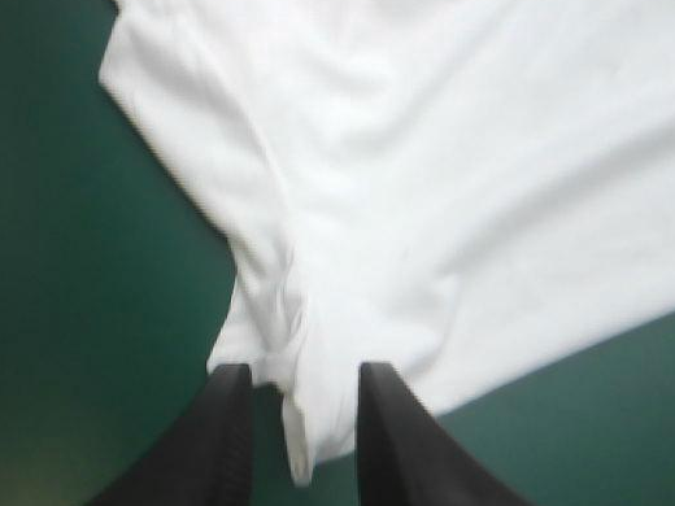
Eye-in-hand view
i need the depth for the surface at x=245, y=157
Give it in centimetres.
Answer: 34.9
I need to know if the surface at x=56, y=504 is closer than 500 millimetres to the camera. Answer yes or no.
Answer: yes
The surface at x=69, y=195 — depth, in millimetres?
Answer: 352
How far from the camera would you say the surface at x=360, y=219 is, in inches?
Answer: 13.8
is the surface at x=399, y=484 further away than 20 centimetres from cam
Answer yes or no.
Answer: no
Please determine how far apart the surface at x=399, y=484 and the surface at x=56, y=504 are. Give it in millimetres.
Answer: 303
